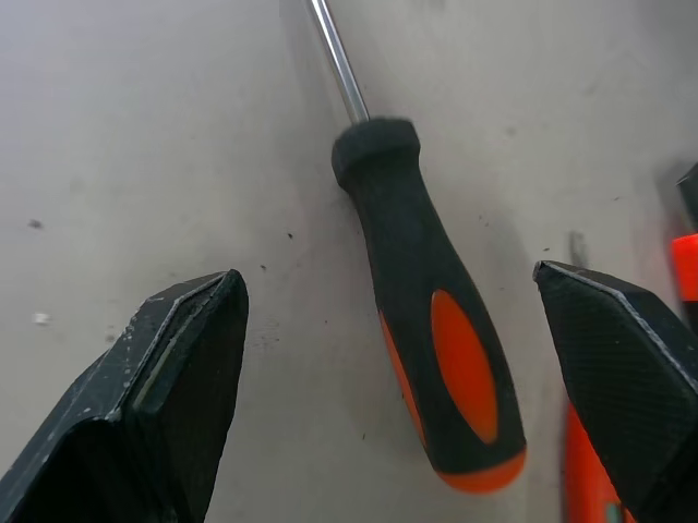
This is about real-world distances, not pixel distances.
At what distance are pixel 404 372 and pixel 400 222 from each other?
35 millimetres

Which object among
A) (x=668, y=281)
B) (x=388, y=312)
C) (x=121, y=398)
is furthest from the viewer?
(x=668, y=281)

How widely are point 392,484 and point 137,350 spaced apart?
0.234 feet

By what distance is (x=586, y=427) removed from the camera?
7.9 cm

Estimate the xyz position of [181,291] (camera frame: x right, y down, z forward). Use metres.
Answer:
(-0.030, 0.005, 0.077)

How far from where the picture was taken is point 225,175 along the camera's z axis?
0.116 m

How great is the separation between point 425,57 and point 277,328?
0.092 metres

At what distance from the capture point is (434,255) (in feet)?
0.331

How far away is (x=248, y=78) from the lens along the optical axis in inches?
4.78

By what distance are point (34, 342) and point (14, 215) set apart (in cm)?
3.4

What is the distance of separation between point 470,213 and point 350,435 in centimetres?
6.8

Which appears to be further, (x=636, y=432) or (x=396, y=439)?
(x=396, y=439)

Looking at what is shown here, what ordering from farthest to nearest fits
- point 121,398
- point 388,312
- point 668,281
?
point 668,281 → point 388,312 → point 121,398

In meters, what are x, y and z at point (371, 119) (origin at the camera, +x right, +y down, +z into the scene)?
(0.006, -0.038, 0.114)

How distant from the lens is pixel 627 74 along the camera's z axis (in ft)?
0.454

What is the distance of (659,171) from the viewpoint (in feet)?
0.434

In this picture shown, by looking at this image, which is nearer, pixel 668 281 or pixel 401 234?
pixel 401 234

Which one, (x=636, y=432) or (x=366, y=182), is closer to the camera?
(x=636, y=432)

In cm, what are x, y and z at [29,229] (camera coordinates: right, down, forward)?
(-8.2, -0.8, 10.9)

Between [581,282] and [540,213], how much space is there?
0.051 meters

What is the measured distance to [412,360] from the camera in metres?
0.098

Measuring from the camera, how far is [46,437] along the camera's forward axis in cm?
5.3

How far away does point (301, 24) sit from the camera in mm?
126
